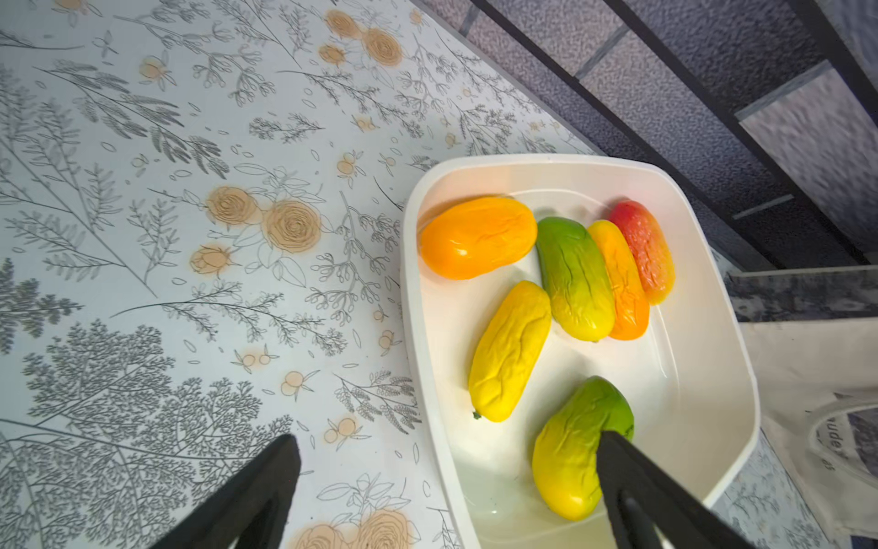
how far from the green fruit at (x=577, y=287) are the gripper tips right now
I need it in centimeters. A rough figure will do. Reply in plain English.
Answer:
That's about 24 centimetres.
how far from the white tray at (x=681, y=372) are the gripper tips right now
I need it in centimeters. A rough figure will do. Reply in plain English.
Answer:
That's about 40 centimetres.
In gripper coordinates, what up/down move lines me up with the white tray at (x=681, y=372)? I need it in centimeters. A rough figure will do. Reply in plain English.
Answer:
The up/down offset of the white tray at (x=681, y=372) from the tool axis, in the end effector's frame, is 18 centimetres down.
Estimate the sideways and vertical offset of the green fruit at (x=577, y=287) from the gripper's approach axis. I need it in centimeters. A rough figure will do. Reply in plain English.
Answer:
You'd move 13 centimetres to the right and 6 centimetres down.
